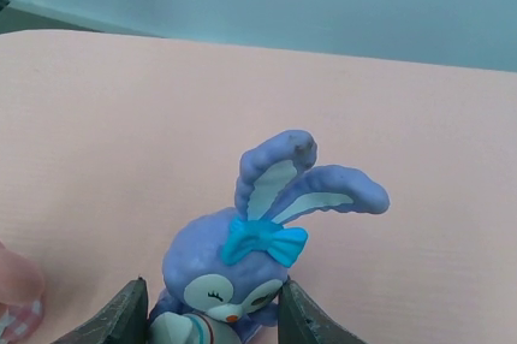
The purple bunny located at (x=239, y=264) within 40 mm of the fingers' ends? yep
